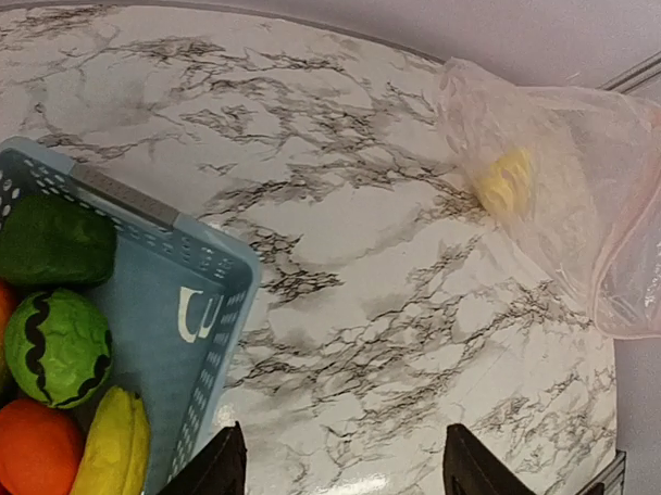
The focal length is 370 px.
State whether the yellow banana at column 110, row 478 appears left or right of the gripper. left
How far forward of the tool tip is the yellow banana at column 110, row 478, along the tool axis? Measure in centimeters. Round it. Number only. 3
